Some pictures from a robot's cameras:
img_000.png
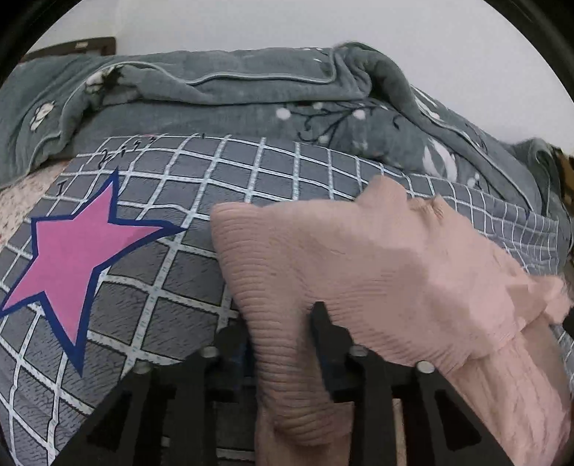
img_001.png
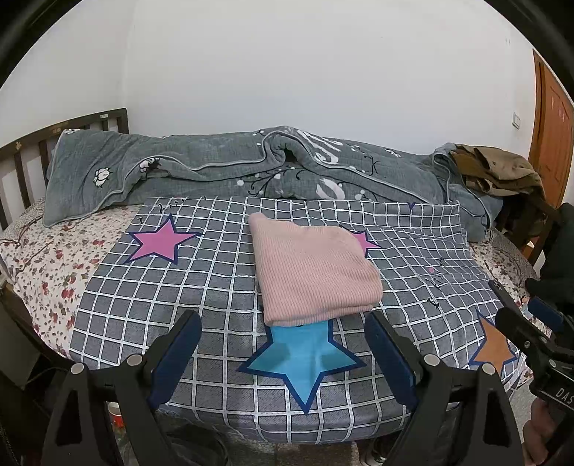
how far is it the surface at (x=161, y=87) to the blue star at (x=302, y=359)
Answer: approximately 123.1 cm
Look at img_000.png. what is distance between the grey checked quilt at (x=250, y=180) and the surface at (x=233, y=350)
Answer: approximately 16.4 cm
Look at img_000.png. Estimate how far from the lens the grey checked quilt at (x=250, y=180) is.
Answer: approximately 20.9 cm
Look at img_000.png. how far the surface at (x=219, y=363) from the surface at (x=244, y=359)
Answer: approximately 1.2 cm
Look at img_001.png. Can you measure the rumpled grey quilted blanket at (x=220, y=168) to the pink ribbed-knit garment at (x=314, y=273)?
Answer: approximately 45.3 cm
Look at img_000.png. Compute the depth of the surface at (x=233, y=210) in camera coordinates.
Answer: approximately 13.3 cm
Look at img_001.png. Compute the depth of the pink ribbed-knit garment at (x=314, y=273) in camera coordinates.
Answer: approximately 33.0 cm
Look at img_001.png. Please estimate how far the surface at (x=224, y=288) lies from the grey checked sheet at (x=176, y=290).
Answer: approximately 8.3 cm
